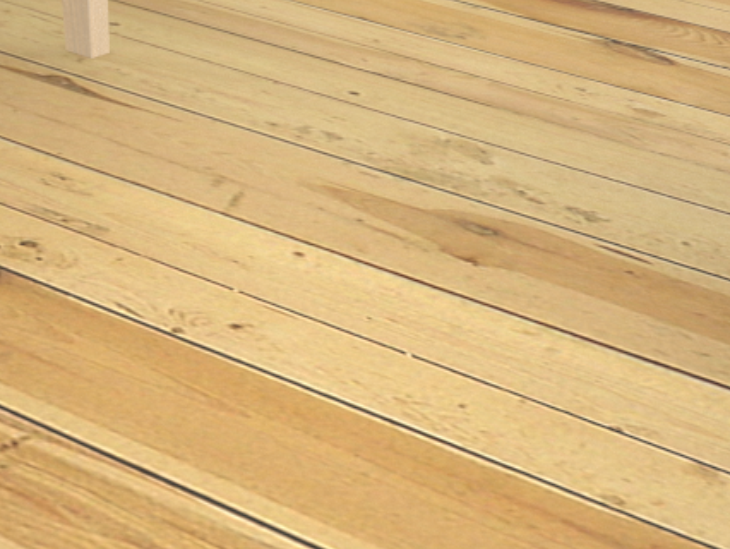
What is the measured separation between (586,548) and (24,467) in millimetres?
286

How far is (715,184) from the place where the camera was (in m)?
1.25

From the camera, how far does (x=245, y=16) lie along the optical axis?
1.58 metres

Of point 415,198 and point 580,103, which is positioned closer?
point 415,198

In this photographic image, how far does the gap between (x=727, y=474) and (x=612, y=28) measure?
0.93m

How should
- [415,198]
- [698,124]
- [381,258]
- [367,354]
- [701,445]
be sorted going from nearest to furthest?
[701,445]
[367,354]
[381,258]
[415,198]
[698,124]

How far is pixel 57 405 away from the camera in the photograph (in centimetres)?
83

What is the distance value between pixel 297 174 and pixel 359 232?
0.38ft

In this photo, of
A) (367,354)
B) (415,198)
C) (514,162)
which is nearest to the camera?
(367,354)

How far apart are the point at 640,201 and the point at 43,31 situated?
61 cm

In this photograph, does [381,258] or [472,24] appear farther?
[472,24]

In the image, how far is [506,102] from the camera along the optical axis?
140 centimetres

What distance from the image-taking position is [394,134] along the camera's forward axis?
4.22 ft

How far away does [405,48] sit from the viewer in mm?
1525

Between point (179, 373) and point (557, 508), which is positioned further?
point (179, 373)

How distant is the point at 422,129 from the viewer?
4.28ft

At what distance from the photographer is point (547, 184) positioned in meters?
1.21

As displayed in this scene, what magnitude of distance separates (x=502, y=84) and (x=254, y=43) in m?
0.25

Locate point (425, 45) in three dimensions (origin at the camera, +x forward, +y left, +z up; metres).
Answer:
(1.54, -0.06, 0.23)

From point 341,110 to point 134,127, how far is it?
7.6 inches

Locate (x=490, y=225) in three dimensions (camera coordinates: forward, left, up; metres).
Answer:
(1.12, -0.09, 0.04)

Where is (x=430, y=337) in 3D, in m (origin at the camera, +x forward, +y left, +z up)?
(0.95, -0.04, -0.04)

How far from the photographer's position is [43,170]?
114cm
